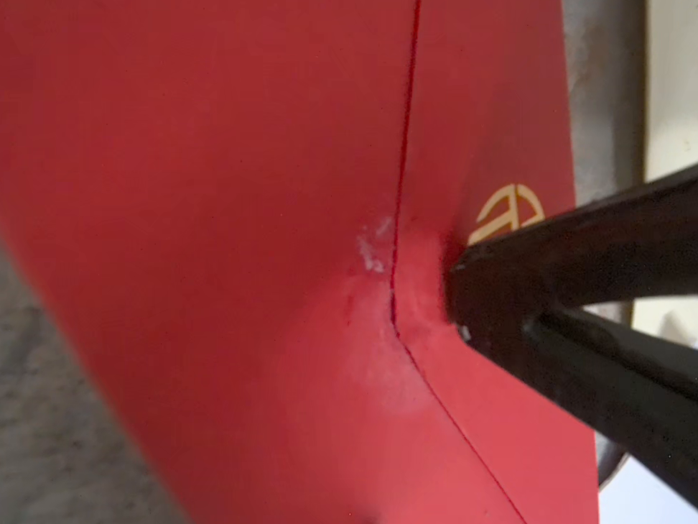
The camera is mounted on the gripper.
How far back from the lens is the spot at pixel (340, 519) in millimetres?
approx. 87 millimeters
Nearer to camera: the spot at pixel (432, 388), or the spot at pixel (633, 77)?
the spot at pixel (432, 388)
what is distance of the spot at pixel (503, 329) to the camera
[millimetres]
approx. 88 millimeters
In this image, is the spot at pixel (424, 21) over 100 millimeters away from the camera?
nope
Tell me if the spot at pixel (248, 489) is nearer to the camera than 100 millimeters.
yep
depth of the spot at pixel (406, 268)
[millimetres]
approx. 87 millimeters
